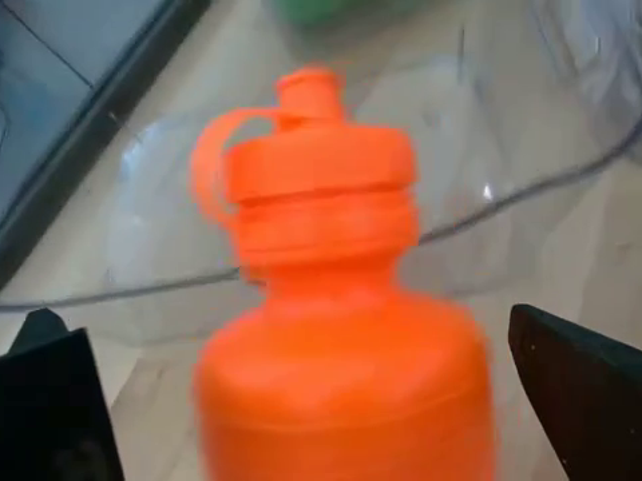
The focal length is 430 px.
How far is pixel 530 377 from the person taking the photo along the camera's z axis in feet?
0.303

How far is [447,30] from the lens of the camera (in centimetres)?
26.5

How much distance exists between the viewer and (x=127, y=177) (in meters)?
0.284

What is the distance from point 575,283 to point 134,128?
0.283 meters

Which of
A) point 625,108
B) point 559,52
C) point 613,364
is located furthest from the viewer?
point 559,52

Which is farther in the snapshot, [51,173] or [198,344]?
[51,173]

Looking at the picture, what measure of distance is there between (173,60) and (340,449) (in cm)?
31.7

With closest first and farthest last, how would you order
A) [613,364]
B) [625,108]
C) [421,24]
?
[613,364]
[625,108]
[421,24]

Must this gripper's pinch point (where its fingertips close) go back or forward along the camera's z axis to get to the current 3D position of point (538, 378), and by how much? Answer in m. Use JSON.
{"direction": "back", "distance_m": 0.019}

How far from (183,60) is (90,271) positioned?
163mm

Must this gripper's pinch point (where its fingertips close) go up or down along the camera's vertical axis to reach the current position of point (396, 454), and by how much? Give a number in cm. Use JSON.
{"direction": "down", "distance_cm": 2.0}

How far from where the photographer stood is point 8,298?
0.268 metres

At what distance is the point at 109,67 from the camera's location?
304 millimetres

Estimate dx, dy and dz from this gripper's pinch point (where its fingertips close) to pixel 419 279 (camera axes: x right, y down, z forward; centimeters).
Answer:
(3.0, -0.1, 9.6)

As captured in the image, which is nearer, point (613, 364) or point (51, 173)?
point (613, 364)

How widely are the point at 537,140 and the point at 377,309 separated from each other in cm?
17.5

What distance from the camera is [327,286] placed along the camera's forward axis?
0.090 meters

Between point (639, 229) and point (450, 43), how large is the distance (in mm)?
152

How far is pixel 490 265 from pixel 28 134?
0.967 feet

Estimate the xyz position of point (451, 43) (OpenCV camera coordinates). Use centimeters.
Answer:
(8.0, -12.0, 25.9)

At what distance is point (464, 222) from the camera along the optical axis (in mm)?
210

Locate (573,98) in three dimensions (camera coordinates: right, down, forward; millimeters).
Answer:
(134, -76, 221)

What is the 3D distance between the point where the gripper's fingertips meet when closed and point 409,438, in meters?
0.034

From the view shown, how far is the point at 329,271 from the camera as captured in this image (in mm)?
90

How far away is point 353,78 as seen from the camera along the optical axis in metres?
0.269

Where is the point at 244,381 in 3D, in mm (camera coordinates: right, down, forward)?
(-15, 27, 83)

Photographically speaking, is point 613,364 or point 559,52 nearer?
point 613,364
